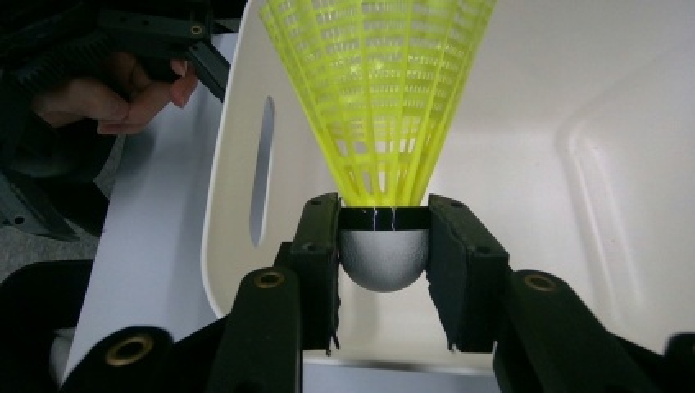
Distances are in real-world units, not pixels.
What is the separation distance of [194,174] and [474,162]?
232mm

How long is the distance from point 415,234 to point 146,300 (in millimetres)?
247

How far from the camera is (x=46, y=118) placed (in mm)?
203

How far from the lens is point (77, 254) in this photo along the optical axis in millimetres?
1032

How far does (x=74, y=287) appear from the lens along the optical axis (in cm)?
43.1

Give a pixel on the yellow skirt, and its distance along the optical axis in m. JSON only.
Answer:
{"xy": [377, 90], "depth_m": 0.075}

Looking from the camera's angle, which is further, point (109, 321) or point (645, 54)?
point (109, 321)

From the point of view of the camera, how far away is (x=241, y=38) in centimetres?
15.6

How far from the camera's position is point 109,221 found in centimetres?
28.5

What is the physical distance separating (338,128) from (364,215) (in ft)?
0.071

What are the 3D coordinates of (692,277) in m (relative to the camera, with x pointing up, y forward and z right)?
(-0.048, 0.208, 0.203)

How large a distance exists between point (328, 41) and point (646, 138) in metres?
0.265

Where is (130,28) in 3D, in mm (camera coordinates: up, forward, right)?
(82, 173, -106)

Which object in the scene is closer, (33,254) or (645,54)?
(645,54)

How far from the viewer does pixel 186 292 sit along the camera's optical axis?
0.263 meters

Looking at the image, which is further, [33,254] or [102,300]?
[33,254]

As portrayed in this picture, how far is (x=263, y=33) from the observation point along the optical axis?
0.177 metres

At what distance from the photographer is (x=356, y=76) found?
74 millimetres
